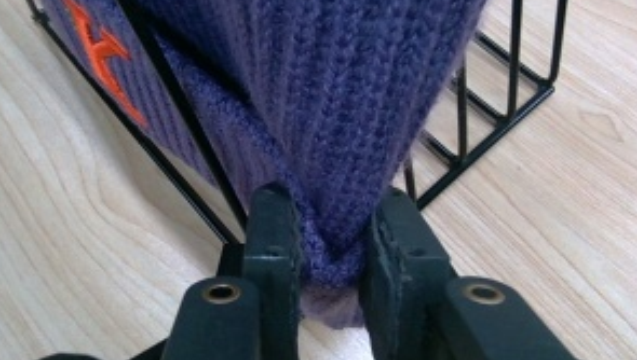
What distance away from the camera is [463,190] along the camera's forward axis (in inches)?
7.79

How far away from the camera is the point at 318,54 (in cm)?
6.3

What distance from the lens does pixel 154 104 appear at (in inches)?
4.90

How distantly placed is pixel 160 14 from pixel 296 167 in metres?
0.044

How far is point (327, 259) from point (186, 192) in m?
0.113

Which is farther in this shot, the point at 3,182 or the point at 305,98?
the point at 3,182

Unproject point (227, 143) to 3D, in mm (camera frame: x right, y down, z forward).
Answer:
(-19, -7, 95)

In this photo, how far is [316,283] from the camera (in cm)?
8.8

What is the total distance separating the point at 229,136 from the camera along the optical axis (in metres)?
0.092

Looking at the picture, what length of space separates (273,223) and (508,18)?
21.0 centimetres

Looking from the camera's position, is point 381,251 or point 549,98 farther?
point 549,98

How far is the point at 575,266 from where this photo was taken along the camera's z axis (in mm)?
188

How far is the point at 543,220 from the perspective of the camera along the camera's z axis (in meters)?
0.195

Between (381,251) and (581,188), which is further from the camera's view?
(581,188)

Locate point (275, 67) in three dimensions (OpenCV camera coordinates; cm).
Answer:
(-0.6, -1.6, 6.8)

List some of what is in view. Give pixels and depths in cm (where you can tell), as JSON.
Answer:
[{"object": "rack wire", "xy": [167, 72]}, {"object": "cuff", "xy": [337, 244], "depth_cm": 8.7}, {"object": "orange letter", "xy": [98, 52]}]

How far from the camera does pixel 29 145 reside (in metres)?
0.192

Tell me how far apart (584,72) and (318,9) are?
0.703 ft
